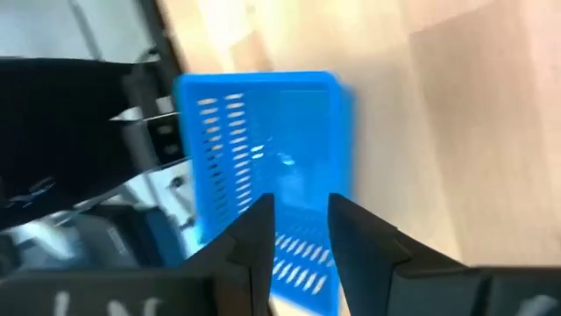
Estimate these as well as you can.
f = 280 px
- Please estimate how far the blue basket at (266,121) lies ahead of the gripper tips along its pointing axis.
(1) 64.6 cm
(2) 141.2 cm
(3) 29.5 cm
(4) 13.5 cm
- (4)
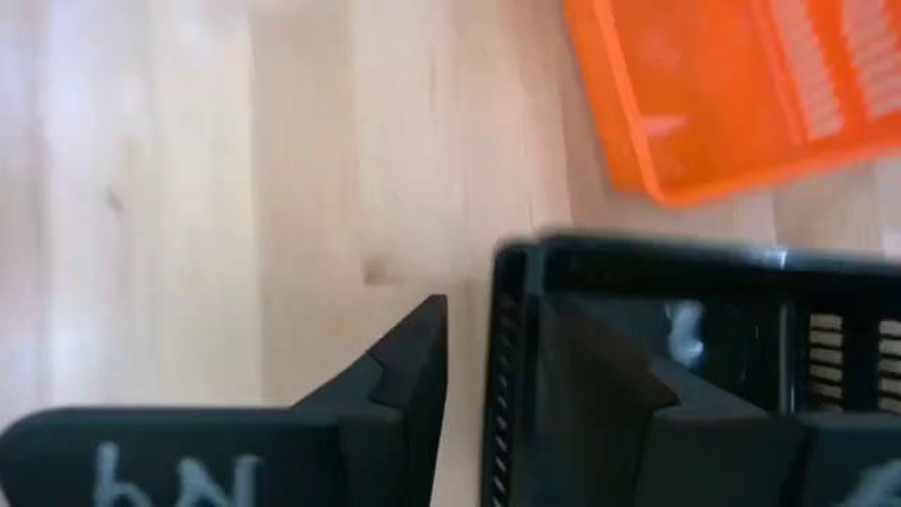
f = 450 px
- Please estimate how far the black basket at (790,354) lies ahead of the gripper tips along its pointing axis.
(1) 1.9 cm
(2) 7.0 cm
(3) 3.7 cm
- (2)
